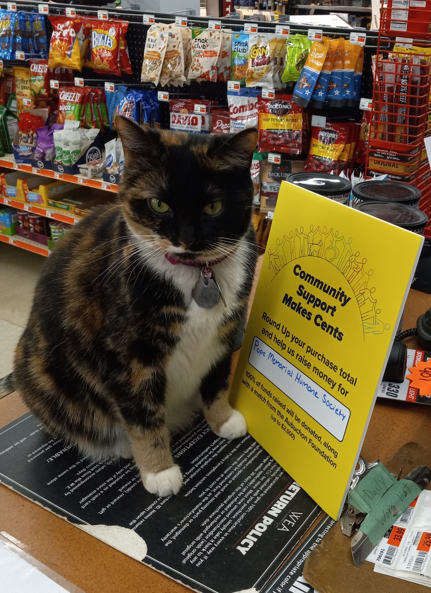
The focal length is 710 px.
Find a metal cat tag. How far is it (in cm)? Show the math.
Position in the image: (207, 290)
Edges: (205, 267), (207, 308)
Span in the image = √((207 − 205)² + (308 − 267)²) = 41 px
Real span ≈ 3.8 cm
Distance = focal length × real span ÷ span in the image = 710 × 3.8 ÷ 41 = 65.8 cm
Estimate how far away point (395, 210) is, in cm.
67.4
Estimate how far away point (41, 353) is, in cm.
70.8
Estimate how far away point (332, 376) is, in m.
0.62
